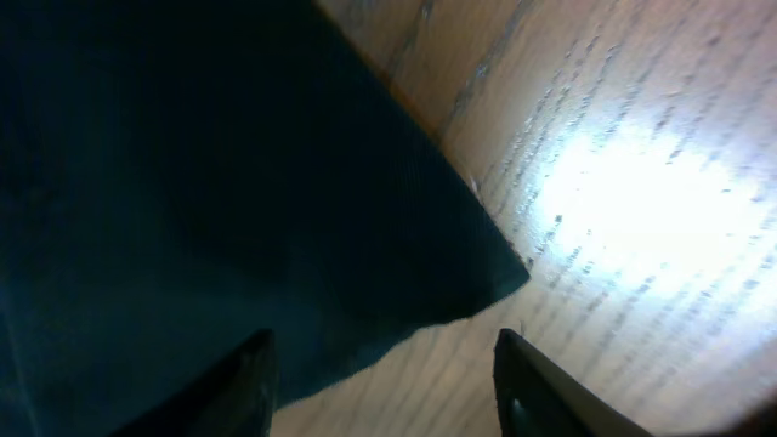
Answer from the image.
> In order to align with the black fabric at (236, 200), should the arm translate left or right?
left
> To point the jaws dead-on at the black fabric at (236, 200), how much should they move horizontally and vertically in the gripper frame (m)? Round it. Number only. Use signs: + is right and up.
-0.04, 0.03
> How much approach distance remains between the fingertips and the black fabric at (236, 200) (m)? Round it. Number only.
0.02
